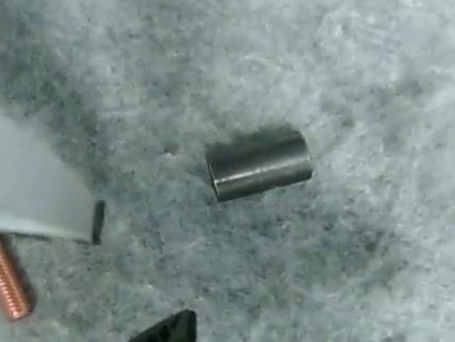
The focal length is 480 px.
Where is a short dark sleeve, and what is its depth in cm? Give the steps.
Pixel: (259, 162)
Opposite edges: (210, 175), (308, 149)
Apparent span = sqrt((308 - 210)**2 + (175 - 149)**2) = 101 px
Physical span ~ 3.4 cm
Depth = focal length * physical span / apparent span = 480 * 3.4 / 101 = 16.2 cm
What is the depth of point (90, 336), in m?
0.160
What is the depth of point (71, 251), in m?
0.167
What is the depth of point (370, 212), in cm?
16.8
